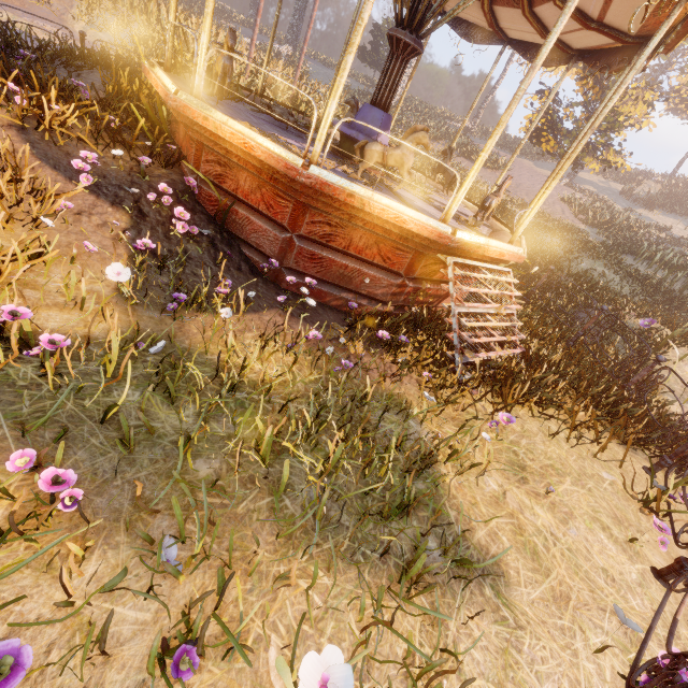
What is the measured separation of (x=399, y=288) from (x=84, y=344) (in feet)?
13.6

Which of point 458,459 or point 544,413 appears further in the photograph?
point 544,413

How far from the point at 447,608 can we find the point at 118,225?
496cm

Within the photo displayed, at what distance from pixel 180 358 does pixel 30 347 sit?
3.40ft

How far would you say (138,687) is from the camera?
1436 mm

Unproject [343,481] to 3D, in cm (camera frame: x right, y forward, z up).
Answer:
(0, 264, -105)

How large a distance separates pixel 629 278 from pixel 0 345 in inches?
716

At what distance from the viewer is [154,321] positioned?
3.47 meters

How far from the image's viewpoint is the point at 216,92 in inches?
205

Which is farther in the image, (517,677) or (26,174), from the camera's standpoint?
(26,174)

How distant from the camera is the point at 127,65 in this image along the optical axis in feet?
26.6

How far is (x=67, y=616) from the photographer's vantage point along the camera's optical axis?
1.43 m

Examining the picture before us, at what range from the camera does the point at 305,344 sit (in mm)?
4332

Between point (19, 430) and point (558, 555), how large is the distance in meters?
4.02

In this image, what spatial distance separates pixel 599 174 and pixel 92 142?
160ft

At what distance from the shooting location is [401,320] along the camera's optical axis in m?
5.84

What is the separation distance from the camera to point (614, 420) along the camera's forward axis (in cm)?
510

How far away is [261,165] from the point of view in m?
4.33

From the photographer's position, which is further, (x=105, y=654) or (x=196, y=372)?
(x=196, y=372)

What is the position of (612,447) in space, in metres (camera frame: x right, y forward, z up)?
(3.78, 4.85, -1.46)

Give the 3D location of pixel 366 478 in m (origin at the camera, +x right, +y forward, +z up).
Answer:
(0.18, 2.81, -1.10)

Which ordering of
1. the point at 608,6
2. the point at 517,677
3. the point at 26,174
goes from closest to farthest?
the point at 517,677 < the point at 26,174 < the point at 608,6

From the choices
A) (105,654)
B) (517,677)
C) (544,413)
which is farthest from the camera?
(544,413)
